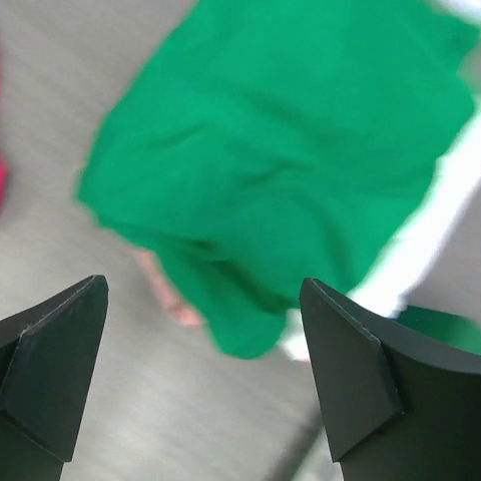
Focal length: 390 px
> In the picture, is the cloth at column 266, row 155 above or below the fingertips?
above
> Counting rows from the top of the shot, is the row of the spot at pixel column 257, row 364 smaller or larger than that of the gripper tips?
larger
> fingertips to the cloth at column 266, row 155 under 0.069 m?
no
